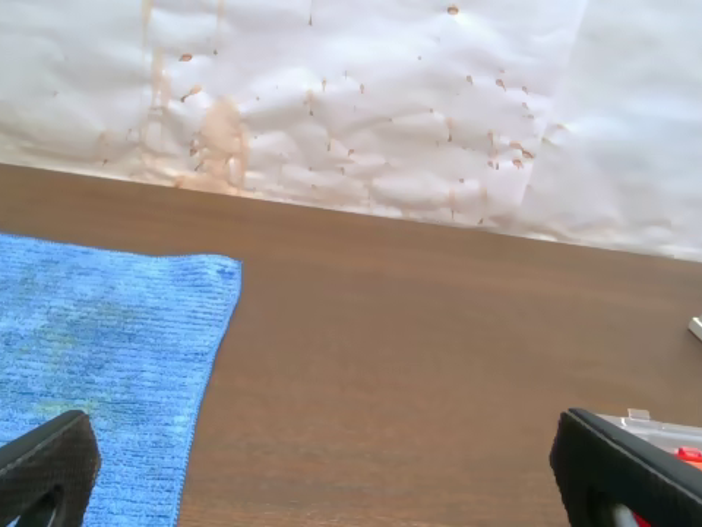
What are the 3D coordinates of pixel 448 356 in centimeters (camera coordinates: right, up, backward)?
(8.0, -7.7, -40.0)

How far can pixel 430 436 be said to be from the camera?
12.70 inches

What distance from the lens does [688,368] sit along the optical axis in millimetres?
451

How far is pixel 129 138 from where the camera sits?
56.6cm

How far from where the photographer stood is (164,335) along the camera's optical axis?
1.145 feet

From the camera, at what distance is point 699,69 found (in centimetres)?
57.4

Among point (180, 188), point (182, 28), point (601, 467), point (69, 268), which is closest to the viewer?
point (601, 467)

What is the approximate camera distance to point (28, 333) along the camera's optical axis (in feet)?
1.06

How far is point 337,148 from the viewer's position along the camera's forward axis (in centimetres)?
58.7

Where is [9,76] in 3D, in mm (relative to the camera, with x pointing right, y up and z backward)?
(-403, 221, -525)

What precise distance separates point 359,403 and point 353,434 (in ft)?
0.09

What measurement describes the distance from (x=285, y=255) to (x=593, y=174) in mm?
407

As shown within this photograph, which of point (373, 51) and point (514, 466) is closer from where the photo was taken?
point (514, 466)

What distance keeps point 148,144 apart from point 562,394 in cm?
52.1

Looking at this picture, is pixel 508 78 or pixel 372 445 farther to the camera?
pixel 508 78

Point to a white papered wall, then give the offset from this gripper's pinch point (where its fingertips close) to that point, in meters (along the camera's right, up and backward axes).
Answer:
[442, 101], offset (0.114, 0.227, -0.473)

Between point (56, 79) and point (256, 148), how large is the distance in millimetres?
247

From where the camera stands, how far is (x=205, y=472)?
265mm
